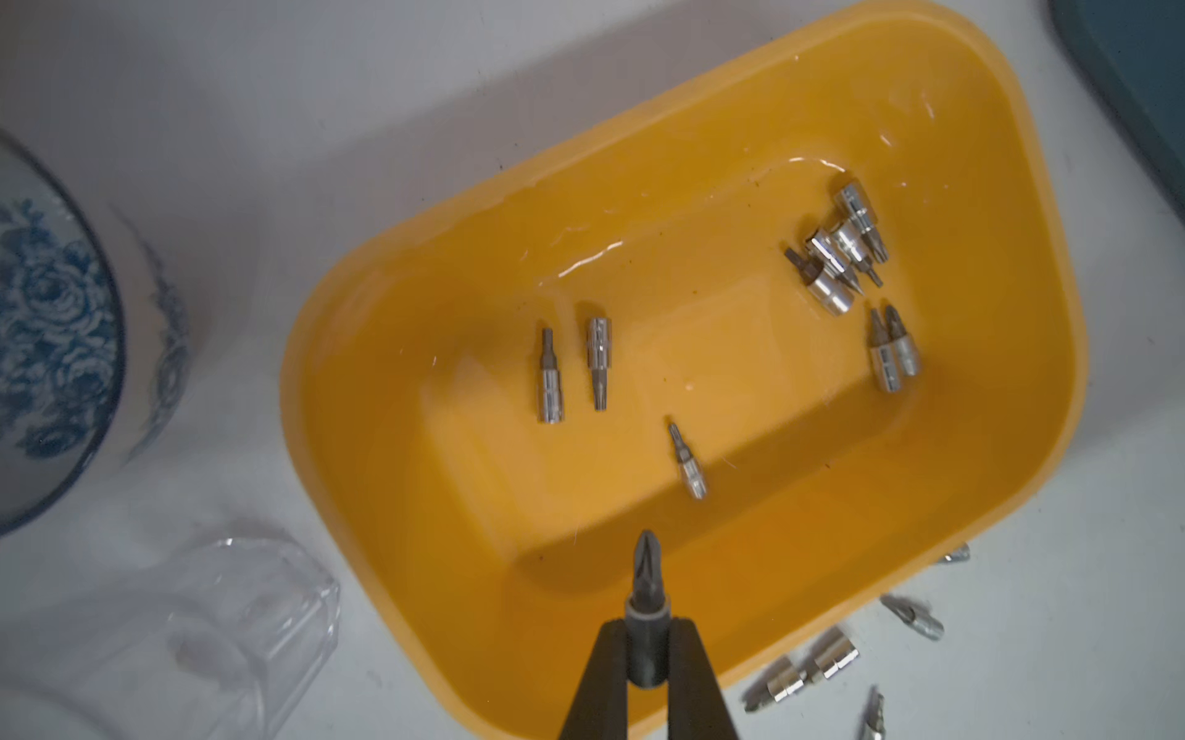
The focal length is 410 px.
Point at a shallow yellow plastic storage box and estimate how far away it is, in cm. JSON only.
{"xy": [487, 512], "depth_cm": 18.6}
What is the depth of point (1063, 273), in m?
0.150
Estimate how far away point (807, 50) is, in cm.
13.1
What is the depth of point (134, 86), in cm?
15.6
